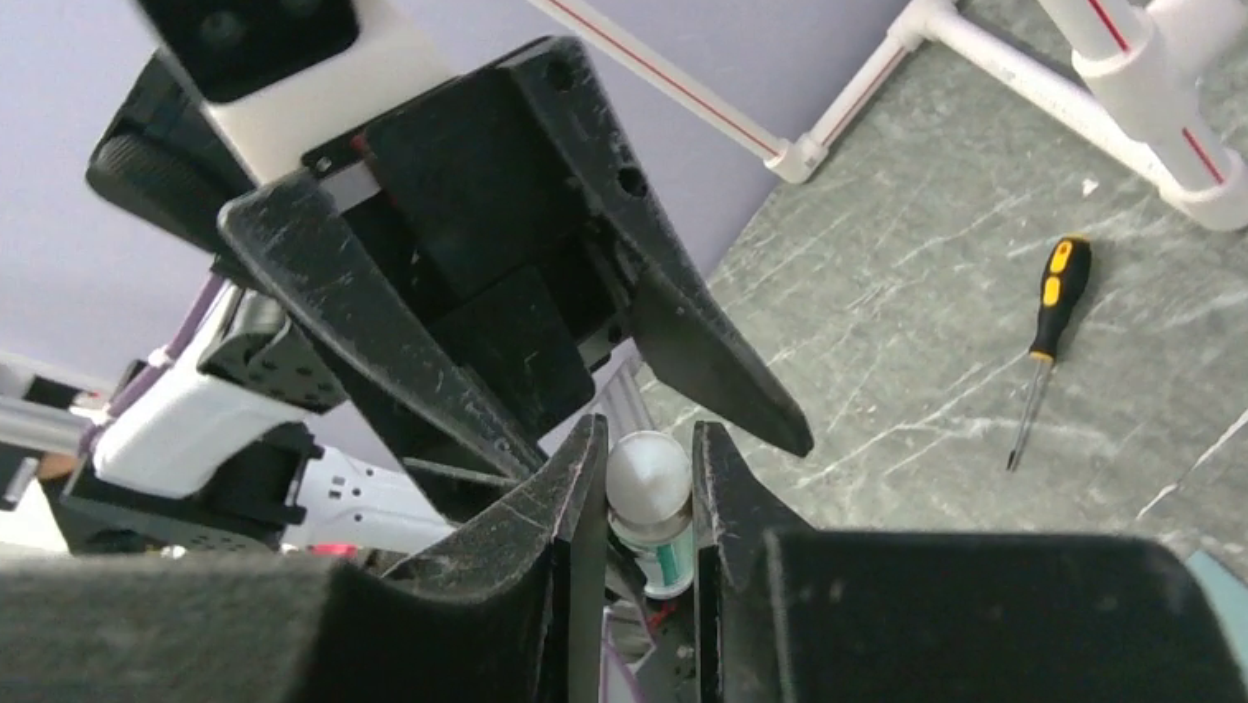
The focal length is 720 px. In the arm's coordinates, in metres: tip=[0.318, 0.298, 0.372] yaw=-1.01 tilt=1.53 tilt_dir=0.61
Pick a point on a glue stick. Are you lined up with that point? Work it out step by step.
Glue stick: pixel (647, 466)
Where the gripper would land if it went straight down: (1244, 678)
Gap right in the picture ≈ 0.006 m, after correcting for the viewing angle (in raw pixels, the point is left of the landing spot)
Gap up in the picture ≈ -0.012 m, after correcting for the viewing angle (in raw pixels, the point is above the landing spot)
Picture right, in the arm's axes = (cos(yaw), sin(yaw)) = (cos(-1.01), sin(-1.01)) = (0.532, -0.847)
Picture up, in the arm's axes = (-sin(yaw), cos(yaw)) = (0.847, 0.532)
Move = gap right × picture right + gap up × picture up = 0.006 × (0.532, -0.847) + (-0.012) × (0.847, 0.532) = (-0.007, -0.011) m
Target = tip + move = (0.318, 0.298) + (-0.007, -0.011) = (0.311, 0.287) m
Distance to move = √((-0.007)² + (-0.011)²) = 0.013 m
Lined up (within 0.02 m)? 0.013 < 0.02, so yes
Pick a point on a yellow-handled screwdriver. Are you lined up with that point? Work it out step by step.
Yellow-handled screwdriver: pixel (1069, 259)
Where the gripper would land if it went straight down: (1244, 678)
Gap right in the picture ≈ 0.009 m, after correcting for the viewing angle (in raw pixels, the point is left of the landing spot)
Gap up in the picture ≈ 0.244 m
Picture right, in the arm's axes = (cos(yaw), sin(yaw)) = (cos(-1.01), sin(-1.01)) = (0.532, -0.847)
Picture up, in the arm's axes = (-sin(yaw), cos(yaw)) = (0.847, 0.532)
Move = gap right × picture right + gap up × picture up = 0.009 × (0.532, -0.847) + 0.244 × (0.847, 0.532) = (0.211, 0.122) m
Target = tip + move = (0.318, 0.298) + (0.211, 0.122) = (0.529, 0.420) m
Distance to move = √(0.211² + 0.122²) = 0.244 m
Lined up (within 0.02 m)? 0.244 ≥ 0.02, so no
